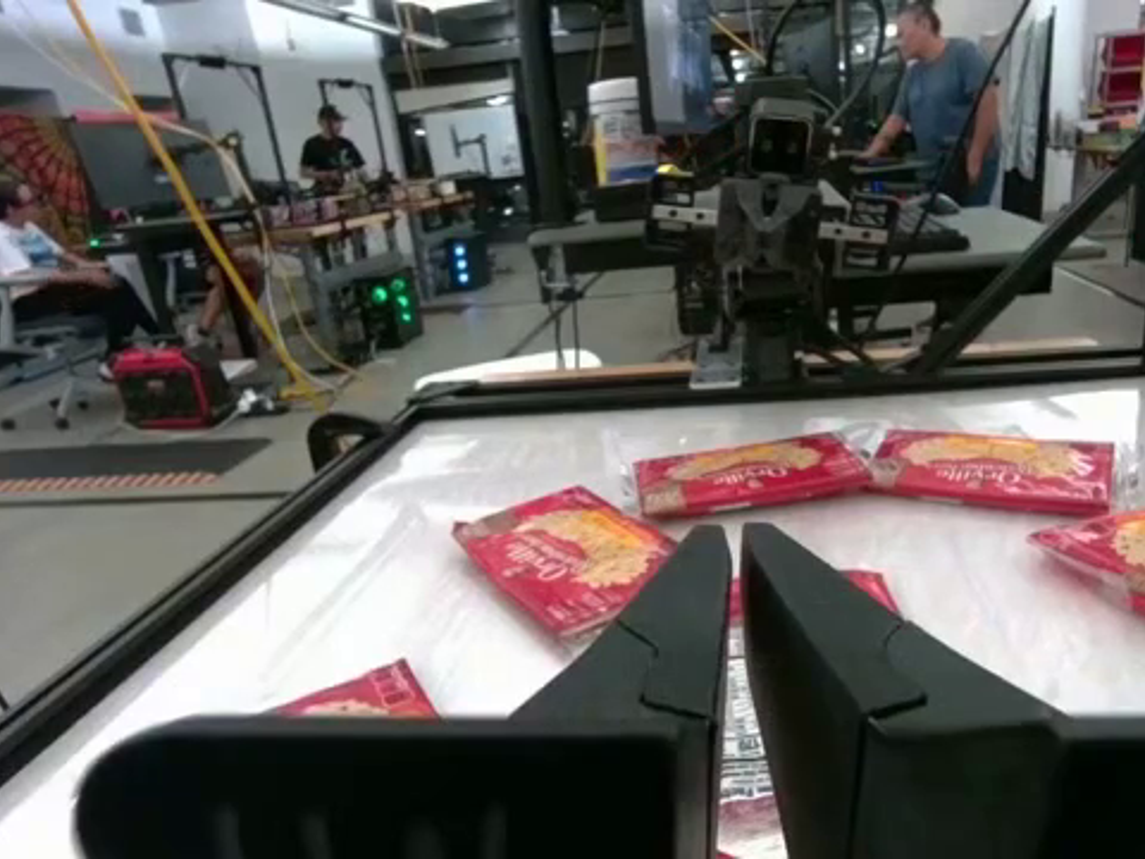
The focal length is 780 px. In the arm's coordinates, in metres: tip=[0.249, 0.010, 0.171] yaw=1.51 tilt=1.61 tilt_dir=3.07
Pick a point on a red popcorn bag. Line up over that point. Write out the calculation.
Red popcorn bag: pixel (571, 557)
Going straight down, the gripper lands: below the image
Gap right in the image ≈ -0.082 m
Gap up in the image ≈ 0.326 m
Image right, in the arm's axes = (cos(yaw), sin(yaw)) = (cos(1.51), sin(1.51)) = (0.061, 0.998)
Image up, in the arm's axes = (-sin(yaw), cos(yaw)) = (-0.998, 0.061)
Move = gap right * image right + gap up * image up = -0.082 * (0.061, 0.998) + 0.326 * (-0.998, 0.061) = (-0.330, -0.062) m
New position = tip + move = (0.249, 0.010) + (-0.330, -0.062) = (-0.081, -0.052) m
Distance to move = sqrt((-0.330)^2 + (-0.062)^2) = 0.336 m
Already lined up (within 0.02 m)? 0.336 >= 0.02, so no
